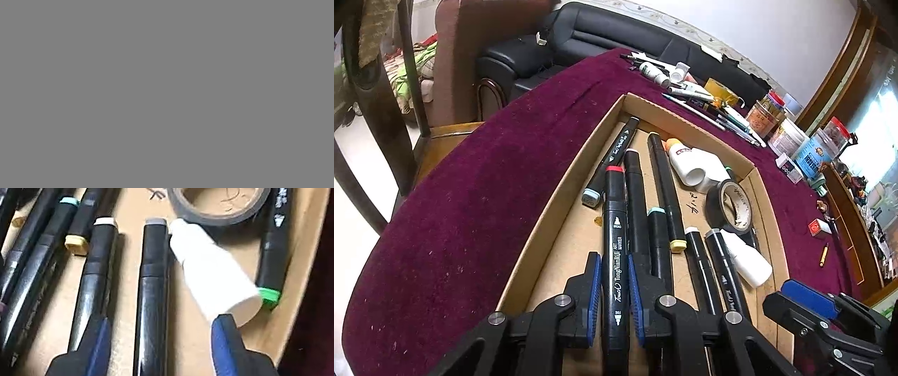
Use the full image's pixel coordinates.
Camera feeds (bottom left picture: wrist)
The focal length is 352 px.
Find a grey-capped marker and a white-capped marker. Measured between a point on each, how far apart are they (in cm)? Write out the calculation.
Grey-capped marker: at (150, 360), depth ≈ 14.6 cm
White-capped marker: at (95, 303), depth ≈ 16.7 cm
Difference across the image ≈ 3.4 cm
Depth difference = 16.7 - 14.6 = 2.1 cm
Distance = √(difference across the image² + depth difference²) = √(3.4² + 2.1²) = 4.0 cm
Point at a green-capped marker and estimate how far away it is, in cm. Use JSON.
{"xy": [278, 200], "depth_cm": 18.6}
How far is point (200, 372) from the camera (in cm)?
15.3
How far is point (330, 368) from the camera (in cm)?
14.4
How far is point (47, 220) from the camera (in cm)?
20.8
